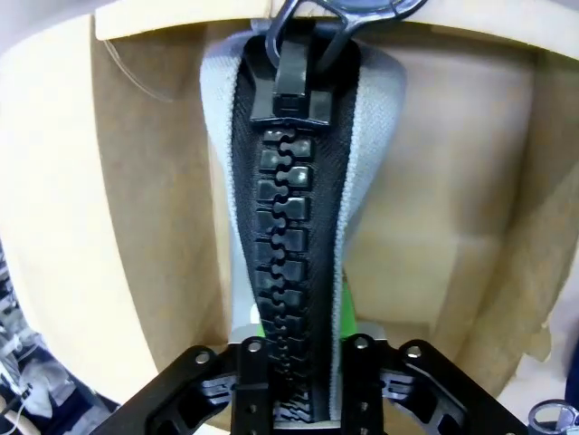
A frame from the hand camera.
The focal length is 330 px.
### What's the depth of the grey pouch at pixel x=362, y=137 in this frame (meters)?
0.084

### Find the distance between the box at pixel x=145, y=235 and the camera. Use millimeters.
152

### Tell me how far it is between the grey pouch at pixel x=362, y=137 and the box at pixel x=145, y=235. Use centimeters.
11.7

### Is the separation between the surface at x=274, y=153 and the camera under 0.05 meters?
no

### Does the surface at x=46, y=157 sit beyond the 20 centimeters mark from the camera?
no

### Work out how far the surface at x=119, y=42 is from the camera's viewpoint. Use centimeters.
10.6

